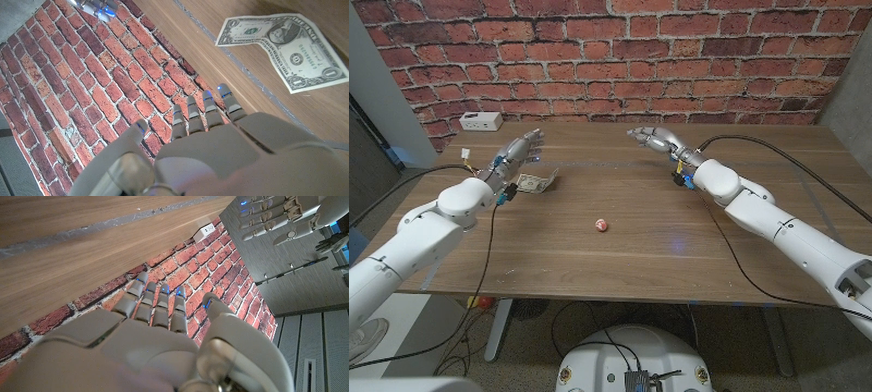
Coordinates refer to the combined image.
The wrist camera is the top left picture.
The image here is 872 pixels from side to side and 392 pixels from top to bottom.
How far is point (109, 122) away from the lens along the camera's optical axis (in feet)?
1.792

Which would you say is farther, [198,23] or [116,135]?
[116,135]

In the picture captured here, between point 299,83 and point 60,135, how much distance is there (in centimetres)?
83.4

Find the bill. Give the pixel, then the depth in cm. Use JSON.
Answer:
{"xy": [283, 46], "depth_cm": 16.3}

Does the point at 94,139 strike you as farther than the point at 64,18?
No

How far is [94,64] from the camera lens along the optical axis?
596 mm

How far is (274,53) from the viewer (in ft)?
0.590

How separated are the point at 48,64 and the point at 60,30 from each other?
7.07 inches

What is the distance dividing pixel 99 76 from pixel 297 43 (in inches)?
26.30

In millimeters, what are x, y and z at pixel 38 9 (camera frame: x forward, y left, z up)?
(697, 768, 487)

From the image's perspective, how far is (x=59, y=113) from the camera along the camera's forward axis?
58.6cm

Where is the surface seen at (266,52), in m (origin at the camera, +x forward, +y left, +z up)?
(0.191, -0.148, 0.070)

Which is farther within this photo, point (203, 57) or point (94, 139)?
point (94, 139)

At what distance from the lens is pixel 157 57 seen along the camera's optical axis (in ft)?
1.845

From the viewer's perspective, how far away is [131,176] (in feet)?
0.162

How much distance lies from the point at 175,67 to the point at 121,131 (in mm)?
354

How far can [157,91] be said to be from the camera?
1.770 feet

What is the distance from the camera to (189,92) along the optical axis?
0.524 m
